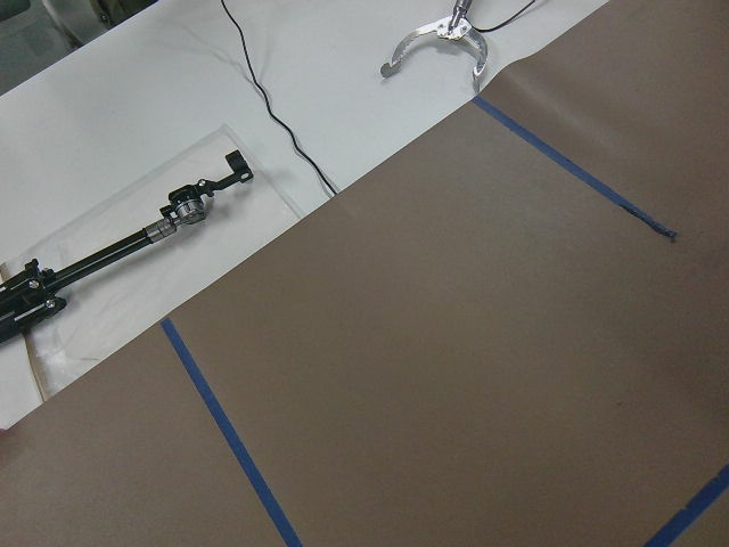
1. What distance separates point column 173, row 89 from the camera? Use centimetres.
84.9
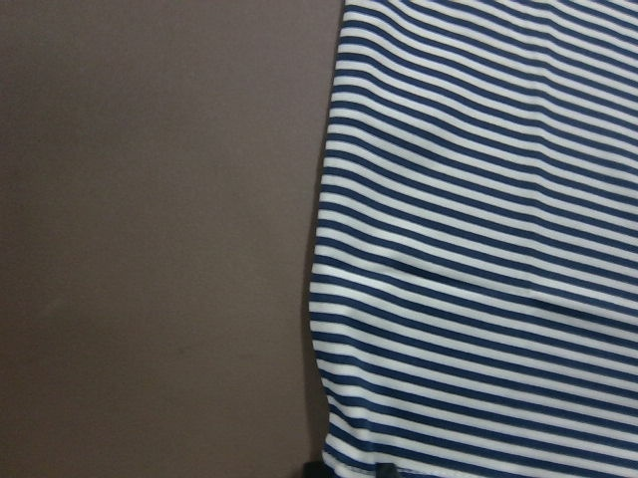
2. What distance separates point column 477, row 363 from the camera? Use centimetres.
17.3
